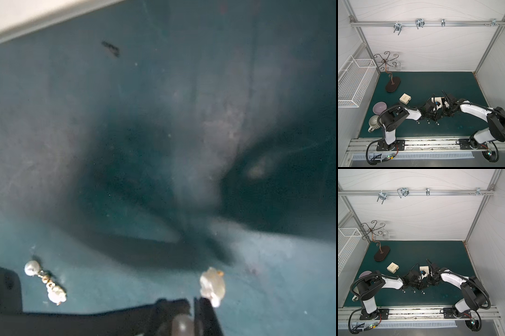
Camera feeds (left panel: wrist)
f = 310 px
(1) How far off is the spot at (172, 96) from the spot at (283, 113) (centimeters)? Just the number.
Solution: 3.5
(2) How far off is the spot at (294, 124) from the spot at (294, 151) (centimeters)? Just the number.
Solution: 0.8
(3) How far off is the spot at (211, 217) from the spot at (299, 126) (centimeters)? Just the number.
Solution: 4.6
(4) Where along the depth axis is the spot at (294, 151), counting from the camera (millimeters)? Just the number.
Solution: 92
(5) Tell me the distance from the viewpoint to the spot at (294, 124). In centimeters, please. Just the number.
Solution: 8.8
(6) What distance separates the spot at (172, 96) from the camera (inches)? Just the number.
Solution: 4.0
